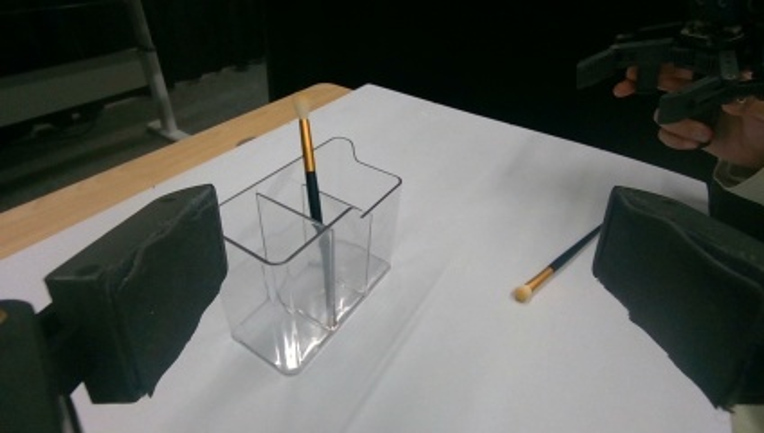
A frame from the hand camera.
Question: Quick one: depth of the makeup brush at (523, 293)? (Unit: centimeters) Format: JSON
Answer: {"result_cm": 31.2}

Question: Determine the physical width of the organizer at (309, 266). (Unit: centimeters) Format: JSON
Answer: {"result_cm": 14.6}

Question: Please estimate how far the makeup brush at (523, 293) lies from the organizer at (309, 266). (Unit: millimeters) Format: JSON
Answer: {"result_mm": 187}

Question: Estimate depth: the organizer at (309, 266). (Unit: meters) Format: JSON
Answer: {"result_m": 0.208}

